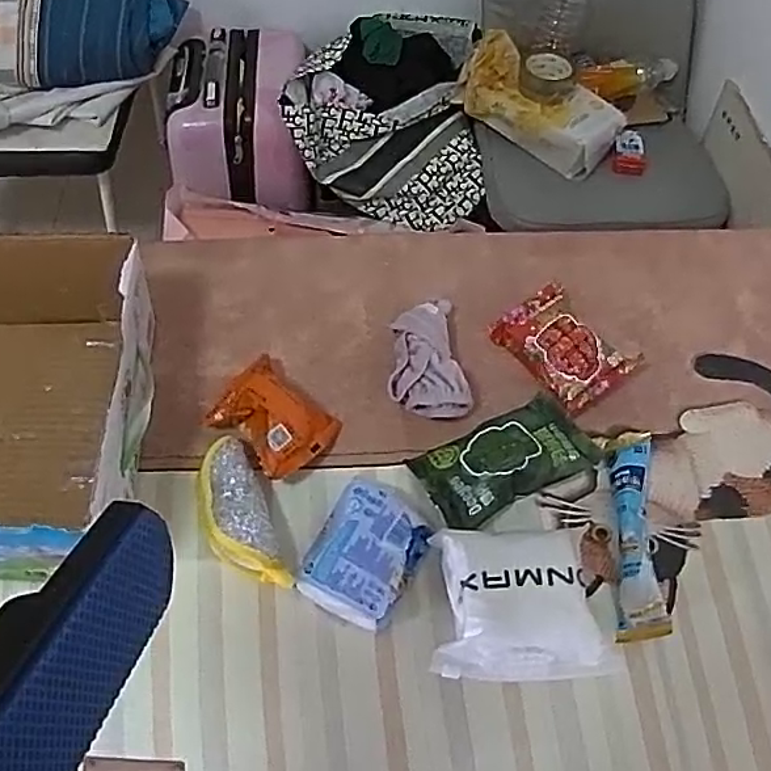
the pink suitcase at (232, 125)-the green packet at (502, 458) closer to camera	The green packet
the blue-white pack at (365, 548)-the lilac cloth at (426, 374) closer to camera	The blue-white pack
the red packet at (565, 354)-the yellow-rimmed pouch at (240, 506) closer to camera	The yellow-rimmed pouch
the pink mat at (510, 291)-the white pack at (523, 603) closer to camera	The white pack
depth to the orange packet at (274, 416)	58 cm
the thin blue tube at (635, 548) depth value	57 cm
